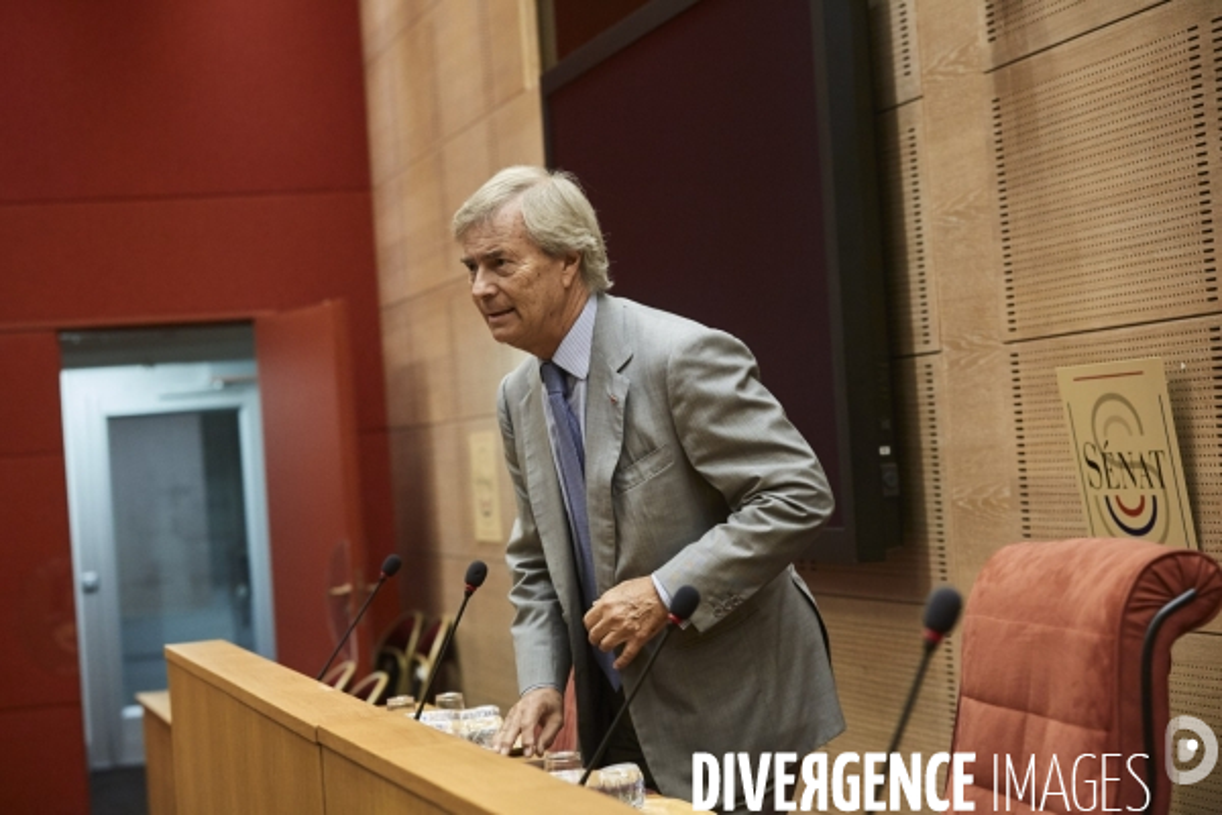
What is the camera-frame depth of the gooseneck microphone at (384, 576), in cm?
259.8
